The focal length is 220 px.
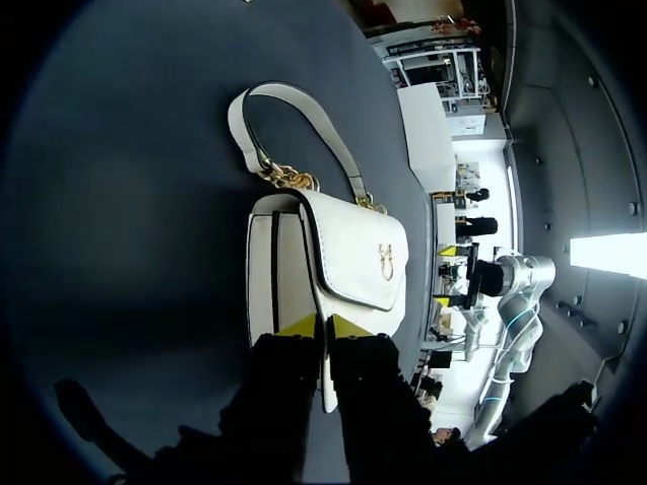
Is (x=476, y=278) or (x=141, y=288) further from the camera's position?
(x=476, y=278)

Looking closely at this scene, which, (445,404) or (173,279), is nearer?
(173,279)

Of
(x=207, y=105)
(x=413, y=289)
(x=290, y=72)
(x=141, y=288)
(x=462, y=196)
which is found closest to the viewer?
(x=141, y=288)

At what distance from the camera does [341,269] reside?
122 millimetres

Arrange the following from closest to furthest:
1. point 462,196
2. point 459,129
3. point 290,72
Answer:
point 290,72, point 459,129, point 462,196

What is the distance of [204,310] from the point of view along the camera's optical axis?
0.362 ft

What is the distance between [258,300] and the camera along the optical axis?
5.16 inches

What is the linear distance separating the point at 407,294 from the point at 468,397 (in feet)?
18.28

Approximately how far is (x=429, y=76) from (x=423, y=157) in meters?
3.44

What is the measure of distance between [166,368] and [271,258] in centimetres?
9.8

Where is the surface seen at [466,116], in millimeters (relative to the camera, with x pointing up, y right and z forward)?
(2499, 2838, 2998)

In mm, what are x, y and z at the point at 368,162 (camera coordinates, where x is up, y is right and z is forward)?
(125, 70, 317)

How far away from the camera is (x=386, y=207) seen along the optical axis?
1.270 ft

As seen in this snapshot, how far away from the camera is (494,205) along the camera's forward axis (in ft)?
12.37

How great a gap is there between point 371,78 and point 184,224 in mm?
490

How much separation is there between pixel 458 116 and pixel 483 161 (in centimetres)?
158.3

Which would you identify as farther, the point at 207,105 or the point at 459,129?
the point at 459,129

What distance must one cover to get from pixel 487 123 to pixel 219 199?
5470mm

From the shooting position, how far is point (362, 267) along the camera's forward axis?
139 millimetres

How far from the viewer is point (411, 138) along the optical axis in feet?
1.90

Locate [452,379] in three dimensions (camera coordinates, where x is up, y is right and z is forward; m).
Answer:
(-3.220, 3.006, 3.573)

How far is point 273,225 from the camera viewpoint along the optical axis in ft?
0.42

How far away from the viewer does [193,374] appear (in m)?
0.10
